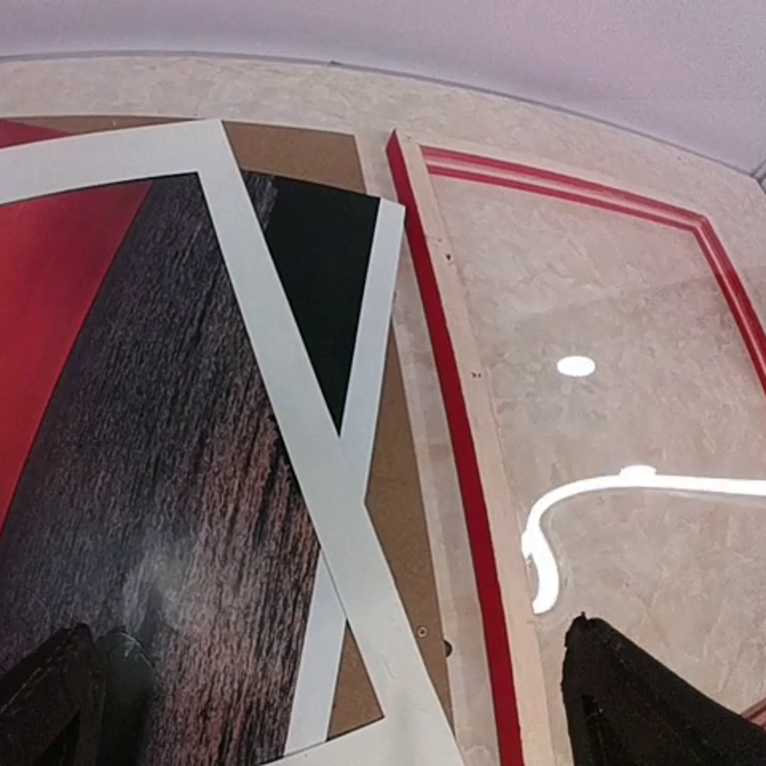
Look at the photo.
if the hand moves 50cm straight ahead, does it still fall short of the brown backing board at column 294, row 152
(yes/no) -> No.
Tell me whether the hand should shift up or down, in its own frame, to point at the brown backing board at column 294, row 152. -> Up.
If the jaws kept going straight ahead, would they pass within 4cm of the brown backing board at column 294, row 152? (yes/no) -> No.
